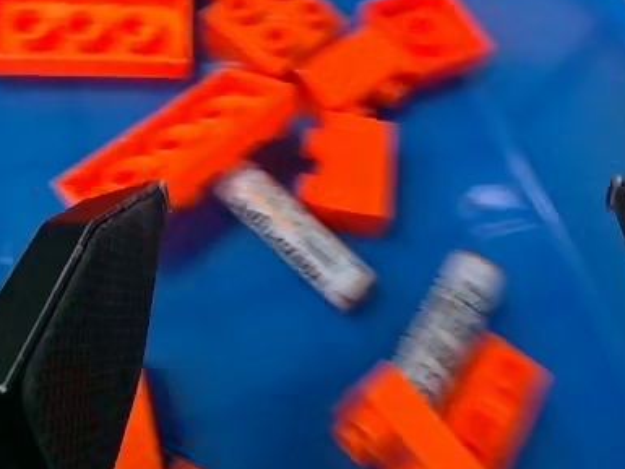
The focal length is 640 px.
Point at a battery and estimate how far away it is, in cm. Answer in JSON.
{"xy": [250, 192], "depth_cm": 17.1}
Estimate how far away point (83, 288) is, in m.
0.069
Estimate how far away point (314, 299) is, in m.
0.170
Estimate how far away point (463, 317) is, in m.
0.163
